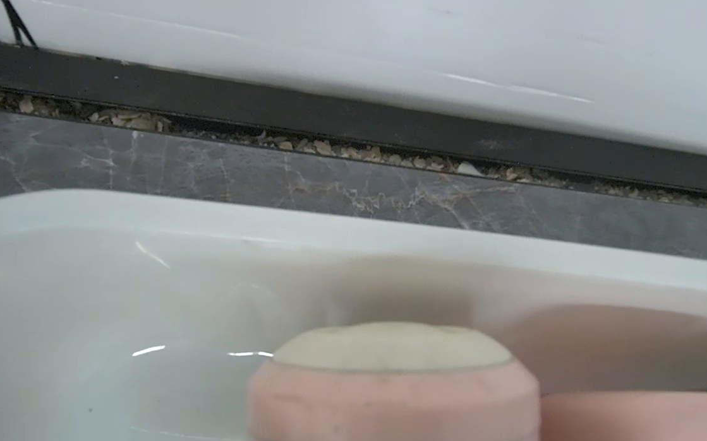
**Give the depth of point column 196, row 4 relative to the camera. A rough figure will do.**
Depth: 0.19 meters.

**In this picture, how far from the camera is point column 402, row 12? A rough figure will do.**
About 0.18 meters from the camera.

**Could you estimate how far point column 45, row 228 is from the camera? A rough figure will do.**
Roughly 0.09 meters from the viewpoint.

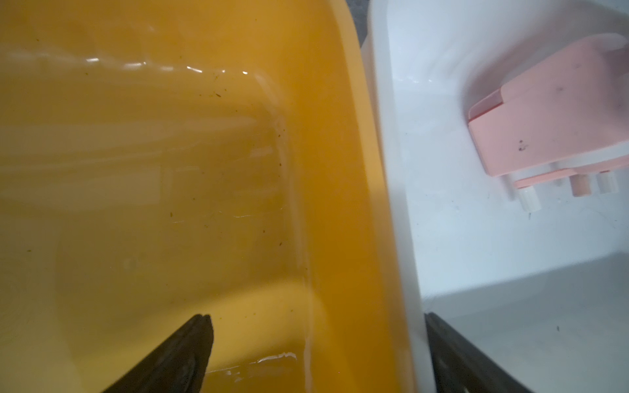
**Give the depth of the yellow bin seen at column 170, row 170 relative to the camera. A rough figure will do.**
Depth: 0.12 meters.

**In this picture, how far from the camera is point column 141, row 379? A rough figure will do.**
About 0.06 meters from the camera.

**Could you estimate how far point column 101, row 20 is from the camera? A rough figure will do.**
Roughly 0.10 meters from the viewpoint.

